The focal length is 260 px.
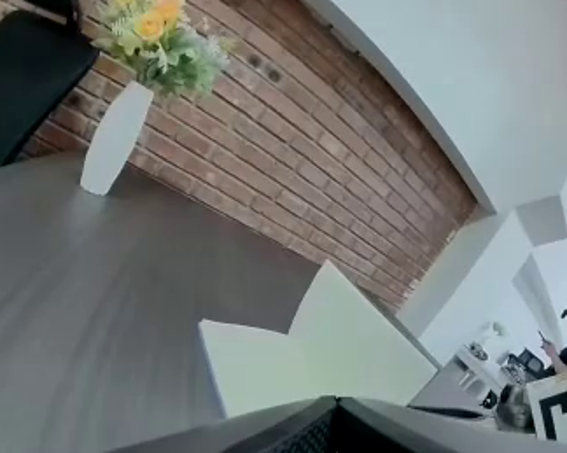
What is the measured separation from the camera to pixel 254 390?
0.245 meters

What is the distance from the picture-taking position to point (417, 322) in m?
1.061

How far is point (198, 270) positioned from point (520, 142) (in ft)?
4.207

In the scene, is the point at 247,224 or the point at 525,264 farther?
the point at 525,264

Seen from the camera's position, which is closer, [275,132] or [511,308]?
[275,132]

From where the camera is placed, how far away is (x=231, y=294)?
426mm

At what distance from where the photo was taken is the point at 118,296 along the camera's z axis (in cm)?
27.5

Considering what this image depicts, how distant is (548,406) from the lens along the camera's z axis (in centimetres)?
10.2

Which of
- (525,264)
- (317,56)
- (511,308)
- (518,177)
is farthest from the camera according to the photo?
(511,308)

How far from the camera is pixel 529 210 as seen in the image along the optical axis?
892mm

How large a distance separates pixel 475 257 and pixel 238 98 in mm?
1108

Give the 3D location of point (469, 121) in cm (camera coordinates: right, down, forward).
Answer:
(63.4, -40.1, 78.4)

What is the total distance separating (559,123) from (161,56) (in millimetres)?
1594

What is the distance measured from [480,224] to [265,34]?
1141 millimetres

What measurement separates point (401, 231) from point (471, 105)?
553 millimetres

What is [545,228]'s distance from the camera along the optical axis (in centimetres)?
91.3

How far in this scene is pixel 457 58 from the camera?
69.9 cm

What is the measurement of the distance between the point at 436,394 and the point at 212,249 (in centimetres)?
60.7

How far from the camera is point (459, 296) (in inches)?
39.23

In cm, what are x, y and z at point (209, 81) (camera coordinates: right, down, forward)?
(-13.4, -25.5, 45.3)

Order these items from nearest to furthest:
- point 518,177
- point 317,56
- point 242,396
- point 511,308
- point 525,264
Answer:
point 242,396 → point 317,56 → point 518,177 → point 525,264 → point 511,308

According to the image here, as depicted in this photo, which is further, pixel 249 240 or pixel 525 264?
pixel 525 264

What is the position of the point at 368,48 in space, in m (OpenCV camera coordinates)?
(0.220, -0.522, 0.683)
